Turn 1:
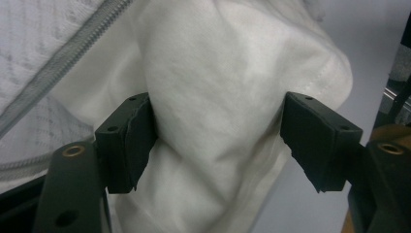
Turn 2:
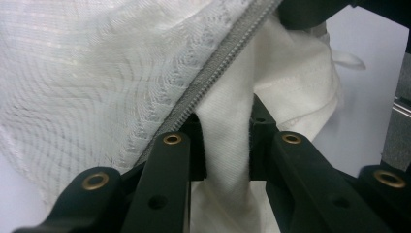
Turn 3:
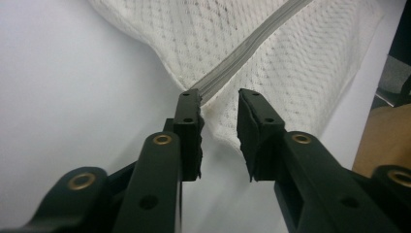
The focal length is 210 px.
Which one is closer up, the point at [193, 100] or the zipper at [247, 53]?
the point at [193, 100]
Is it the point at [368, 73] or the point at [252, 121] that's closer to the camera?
the point at [252, 121]
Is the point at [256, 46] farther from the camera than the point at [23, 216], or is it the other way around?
the point at [256, 46]
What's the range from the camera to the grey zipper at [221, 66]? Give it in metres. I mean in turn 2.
about 0.079 metres
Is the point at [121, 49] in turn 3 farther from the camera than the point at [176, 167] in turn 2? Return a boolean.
true
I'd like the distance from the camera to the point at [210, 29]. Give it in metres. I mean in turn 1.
about 0.074 metres
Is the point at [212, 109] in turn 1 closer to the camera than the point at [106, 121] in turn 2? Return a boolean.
true
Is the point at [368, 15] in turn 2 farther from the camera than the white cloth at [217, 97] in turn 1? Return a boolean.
true
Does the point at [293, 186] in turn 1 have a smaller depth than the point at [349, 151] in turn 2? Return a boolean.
true
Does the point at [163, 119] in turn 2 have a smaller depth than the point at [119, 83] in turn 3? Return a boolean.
true
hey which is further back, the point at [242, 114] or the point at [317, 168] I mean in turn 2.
the point at [242, 114]
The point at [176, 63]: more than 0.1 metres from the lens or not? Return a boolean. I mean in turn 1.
false
